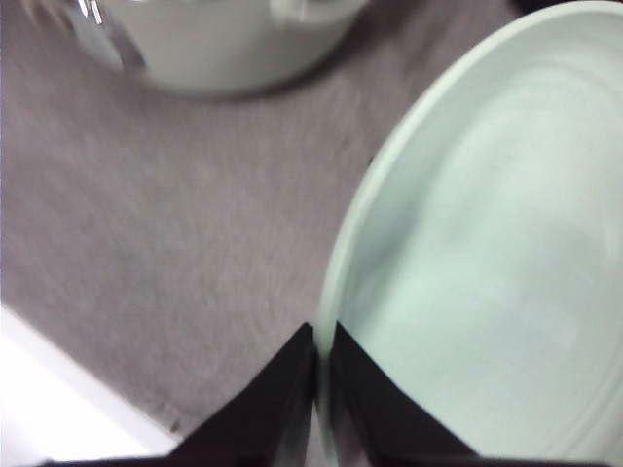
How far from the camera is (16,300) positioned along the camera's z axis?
335mm

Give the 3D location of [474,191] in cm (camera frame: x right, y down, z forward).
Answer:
(5.3, -1.4, 15.1)

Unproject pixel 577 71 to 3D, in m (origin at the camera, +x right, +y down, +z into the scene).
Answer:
(0.086, -0.054, 0.148)

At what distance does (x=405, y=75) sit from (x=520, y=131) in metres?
0.243

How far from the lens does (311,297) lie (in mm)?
328

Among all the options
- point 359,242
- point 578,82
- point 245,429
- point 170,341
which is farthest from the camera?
point 170,341

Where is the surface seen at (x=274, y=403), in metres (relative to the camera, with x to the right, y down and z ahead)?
(-0.008, 0.032, 0.082)

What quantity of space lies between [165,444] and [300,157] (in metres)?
0.235

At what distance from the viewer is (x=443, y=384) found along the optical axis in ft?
0.534

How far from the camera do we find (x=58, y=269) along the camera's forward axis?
1.114 ft

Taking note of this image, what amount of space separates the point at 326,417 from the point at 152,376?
254 millimetres

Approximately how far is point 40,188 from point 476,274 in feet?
1.124

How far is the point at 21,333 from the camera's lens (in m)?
0.331

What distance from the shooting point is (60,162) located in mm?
356

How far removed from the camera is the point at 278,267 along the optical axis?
0.333 m

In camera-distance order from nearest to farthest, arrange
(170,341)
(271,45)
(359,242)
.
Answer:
(359,242)
(271,45)
(170,341)

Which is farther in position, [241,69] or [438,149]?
[241,69]

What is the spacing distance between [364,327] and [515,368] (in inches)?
2.88

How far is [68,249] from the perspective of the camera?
0.343 meters

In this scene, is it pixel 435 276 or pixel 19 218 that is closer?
pixel 435 276

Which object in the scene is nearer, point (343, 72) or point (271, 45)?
point (271, 45)

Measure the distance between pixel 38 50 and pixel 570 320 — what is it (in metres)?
0.440

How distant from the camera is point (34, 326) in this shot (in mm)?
331
